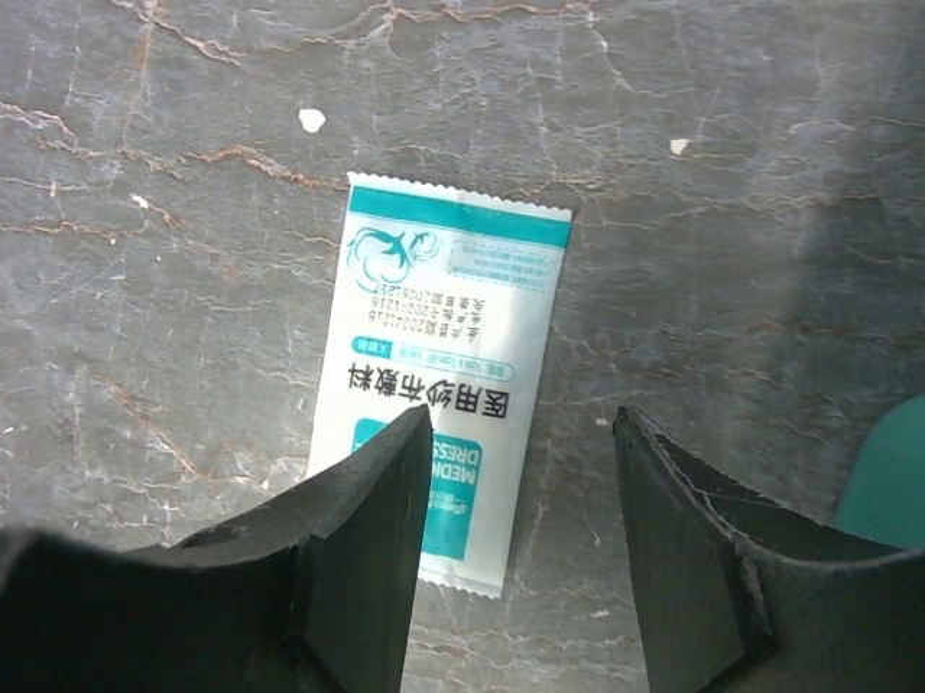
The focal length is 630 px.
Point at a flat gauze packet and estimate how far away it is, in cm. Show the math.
Pixel: (447, 347)
Endpoints: (323, 364), (533, 404)
Size in the image = sqrt((533 - 323)^2 + (404 - 364)^2) = 214 px
Real size: about 5.8 cm
Depth = focal length * real size / size in the image = 630 * 5.8 / 214 = 17.1 cm
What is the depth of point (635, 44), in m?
0.159
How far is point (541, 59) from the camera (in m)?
0.162
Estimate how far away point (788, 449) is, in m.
0.159
